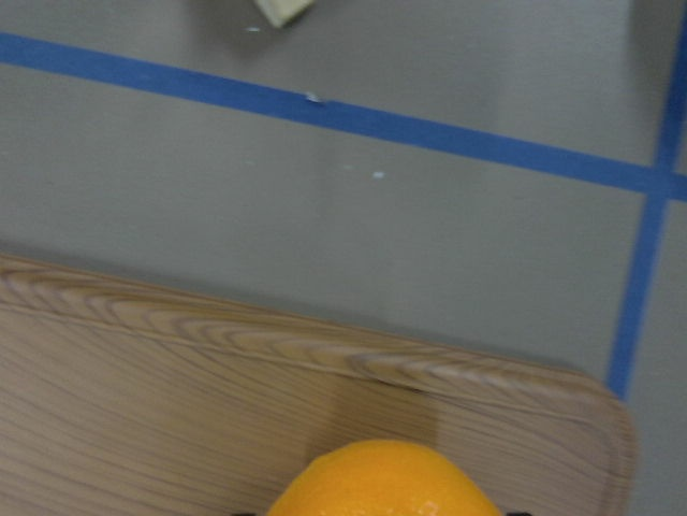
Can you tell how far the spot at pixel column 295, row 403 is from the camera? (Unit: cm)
16.6 centimeters.
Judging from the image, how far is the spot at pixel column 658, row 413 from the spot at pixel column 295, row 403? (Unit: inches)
5.6 inches.
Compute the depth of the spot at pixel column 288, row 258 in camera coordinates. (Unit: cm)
17.7 centimeters.
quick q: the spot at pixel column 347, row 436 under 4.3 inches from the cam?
Nope.
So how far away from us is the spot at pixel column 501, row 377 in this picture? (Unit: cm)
17.5 centimeters.
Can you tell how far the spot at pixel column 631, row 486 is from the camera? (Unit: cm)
18.3 centimeters.
